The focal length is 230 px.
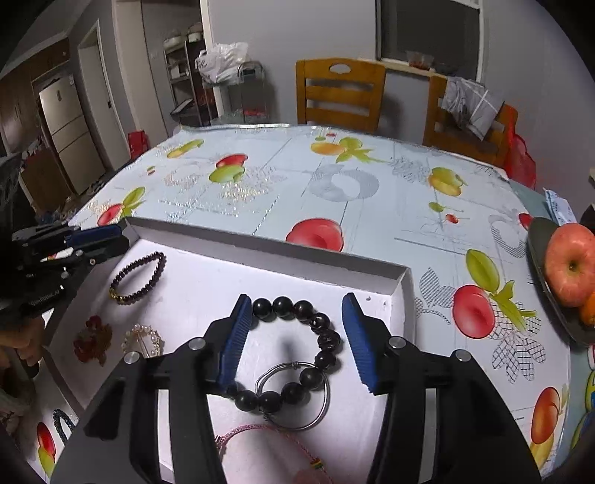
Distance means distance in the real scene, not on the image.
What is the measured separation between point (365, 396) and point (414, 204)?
21.9cm

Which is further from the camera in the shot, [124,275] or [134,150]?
[134,150]

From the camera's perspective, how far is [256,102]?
1.144 metres

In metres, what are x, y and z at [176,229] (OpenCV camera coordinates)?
(-0.112, -0.014, 0.196)

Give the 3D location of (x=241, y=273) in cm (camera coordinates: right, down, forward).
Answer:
(-4.6, 2.5, 19.1)

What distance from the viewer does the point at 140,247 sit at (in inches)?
8.77

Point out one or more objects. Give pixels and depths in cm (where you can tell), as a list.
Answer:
- pearl brooch (143,341): 14.7 cm
- black bead bracelet (327,339)
- metal ring (320,410)
- dark bracelet (61,421)
- apple (569,264)
- red ornament (93,343)

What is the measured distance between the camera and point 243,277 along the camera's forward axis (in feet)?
0.616

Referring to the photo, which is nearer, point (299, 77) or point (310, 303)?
point (310, 303)

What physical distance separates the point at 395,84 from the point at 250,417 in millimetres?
1210

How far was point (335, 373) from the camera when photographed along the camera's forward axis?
131 mm

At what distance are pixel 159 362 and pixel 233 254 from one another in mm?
127

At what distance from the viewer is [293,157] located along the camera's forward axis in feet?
1.110

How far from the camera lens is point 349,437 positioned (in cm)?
10.0

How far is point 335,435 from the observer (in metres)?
0.102

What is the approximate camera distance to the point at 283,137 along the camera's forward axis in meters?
0.395

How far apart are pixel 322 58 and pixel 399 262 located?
110.9cm

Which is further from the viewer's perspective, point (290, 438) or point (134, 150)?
point (134, 150)
